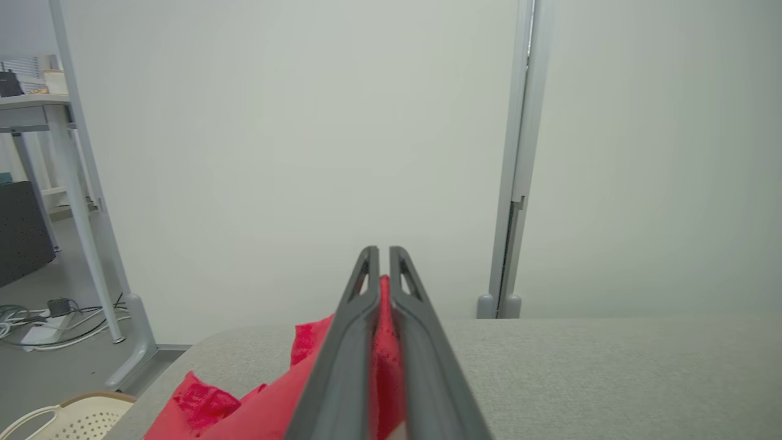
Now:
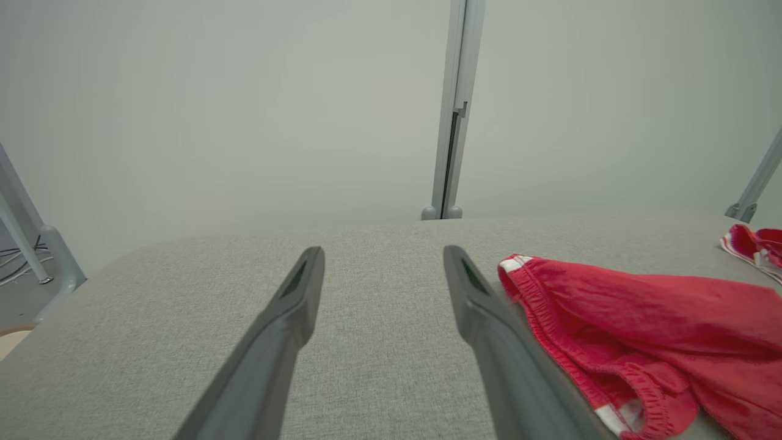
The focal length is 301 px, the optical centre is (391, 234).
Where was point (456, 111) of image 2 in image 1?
[513, 204]
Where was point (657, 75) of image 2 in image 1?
[723, 167]
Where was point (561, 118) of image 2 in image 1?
[623, 210]
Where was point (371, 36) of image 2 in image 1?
[434, 142]
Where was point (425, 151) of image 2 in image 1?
[482, 241]
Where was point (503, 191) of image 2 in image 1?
[564, 281]
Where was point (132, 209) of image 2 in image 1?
[209, 284]
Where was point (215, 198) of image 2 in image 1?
[283, 278]
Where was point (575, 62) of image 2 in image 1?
[633, 158]
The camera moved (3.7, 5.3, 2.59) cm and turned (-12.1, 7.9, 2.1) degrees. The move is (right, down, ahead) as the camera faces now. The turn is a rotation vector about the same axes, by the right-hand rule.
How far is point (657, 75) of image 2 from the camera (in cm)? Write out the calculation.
In image 1: (723, 167)
Lens distortion: too large to triangulate
Depth ≈ 69.6 cm
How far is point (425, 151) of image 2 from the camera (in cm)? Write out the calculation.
In image 1: (482, 241)
Lens distortion: small
Without the rotation = (482, 241) rotated by (12.1, -7.9, -2.1) degrees = (438, 175)
Parallax in y = 175 - 151 = 24 px
Pixels from centre = 175 - 234 = -59 px
Depth = (focal length × move down - pixels from centre × move ahead) / parallax = (301 × 5.3 - (-59) × 2.59) / 24 = (1595.3 - (-152.81)) / 24 = 1748.11 / 24 = 72.8 cm
